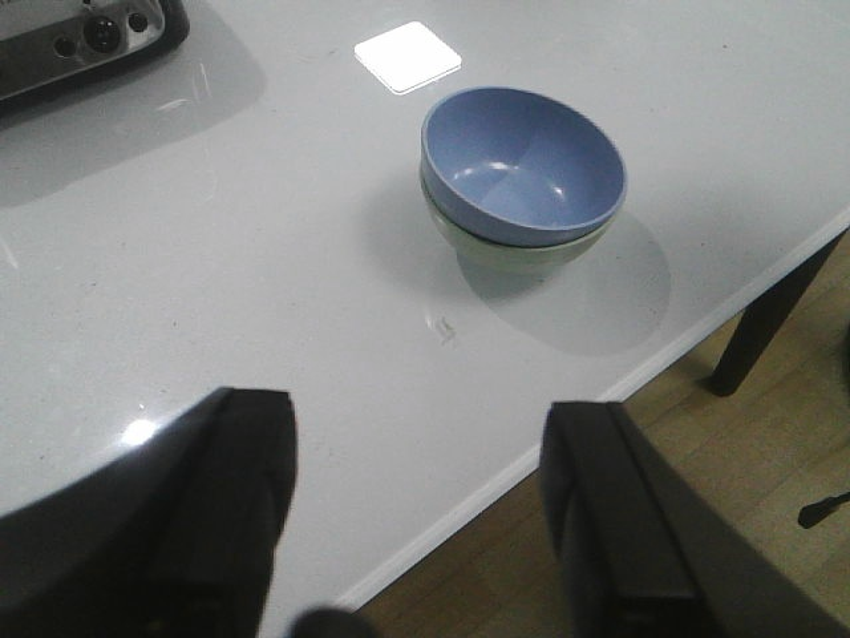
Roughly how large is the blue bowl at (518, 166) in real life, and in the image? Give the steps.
Actual span ≈ 13.6 cm
Opposite edges: (421, 167), (623, 167)
Span in pixels = 623 - 421 = 202 px
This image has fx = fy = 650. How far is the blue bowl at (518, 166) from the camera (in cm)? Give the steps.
Depth = focal length * actual span / span in pixels = 650 * 13.6 / 202 = 43.8 cm
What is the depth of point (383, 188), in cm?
50.1
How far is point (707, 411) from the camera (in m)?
1.24
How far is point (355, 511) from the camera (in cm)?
35.6
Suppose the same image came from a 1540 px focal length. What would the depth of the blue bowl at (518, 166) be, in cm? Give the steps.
Depth = focal length * actual span / span in pixels = 1540 * 13.6 / 202 = 103.7 cm
